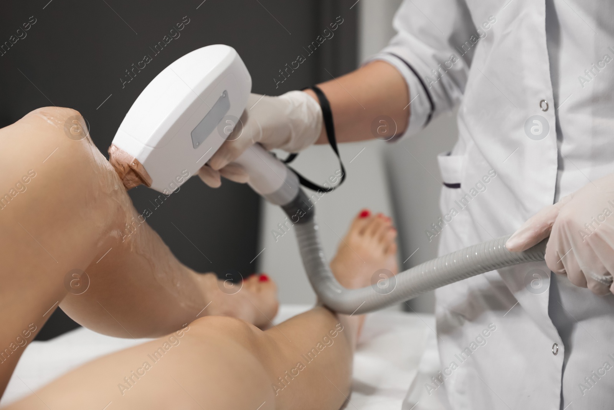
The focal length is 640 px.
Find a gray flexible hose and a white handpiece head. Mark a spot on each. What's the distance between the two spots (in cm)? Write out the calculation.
Gray flexible hose: pixel (405, 278), depth ≈ 79.4 cm
White handpiece head: pixel (184, 115), depth ≈ 67.1 cm
Difference across the image ≈ 30.9 cm
Depth difference = 79.4 - 67.1 = 12.3 cm
Straight-line distance = √(difference across the image² + depth difference²) = √(30.9² + 12.3²) = 33.3 cm
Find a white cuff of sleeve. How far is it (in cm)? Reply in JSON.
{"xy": [414, 93], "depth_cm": 91.9}
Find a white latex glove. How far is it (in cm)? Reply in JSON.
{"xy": [267, 130], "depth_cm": 83.7}
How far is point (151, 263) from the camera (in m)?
0.74
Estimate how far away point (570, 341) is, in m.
0.69
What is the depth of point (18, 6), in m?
0.93
